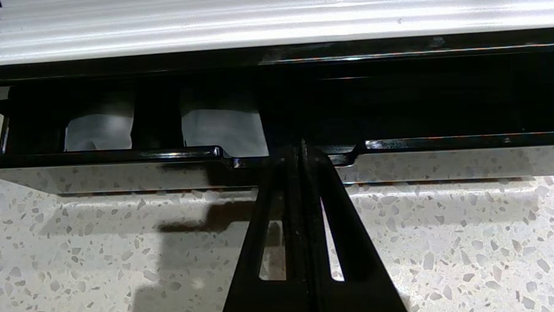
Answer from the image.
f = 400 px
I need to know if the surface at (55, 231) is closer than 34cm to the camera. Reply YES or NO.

YES

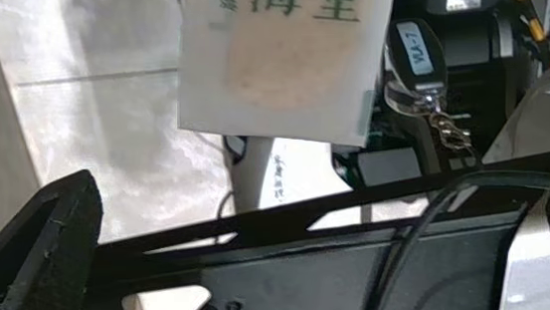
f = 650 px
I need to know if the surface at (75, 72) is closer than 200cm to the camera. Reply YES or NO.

YES

